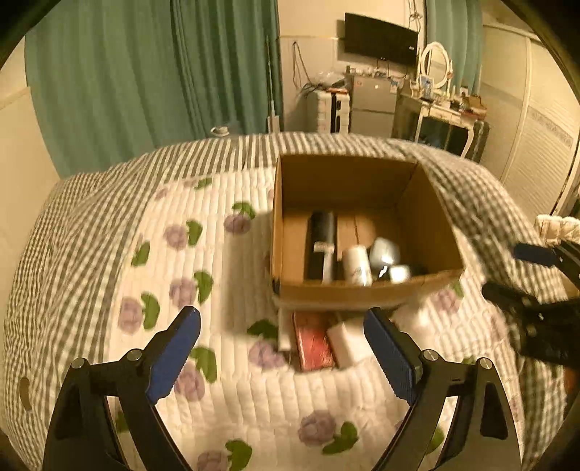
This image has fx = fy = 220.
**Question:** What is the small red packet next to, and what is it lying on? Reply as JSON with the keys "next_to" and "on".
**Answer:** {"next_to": "cardboard box", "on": "bed"}

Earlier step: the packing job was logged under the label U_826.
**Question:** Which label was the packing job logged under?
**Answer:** The packing job was logged under the label U_826.

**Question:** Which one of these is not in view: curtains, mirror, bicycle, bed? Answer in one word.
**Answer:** Bicycle

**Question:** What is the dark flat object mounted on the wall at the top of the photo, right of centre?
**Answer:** A TV screen

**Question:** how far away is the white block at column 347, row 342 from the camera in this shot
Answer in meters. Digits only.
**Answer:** 0.22

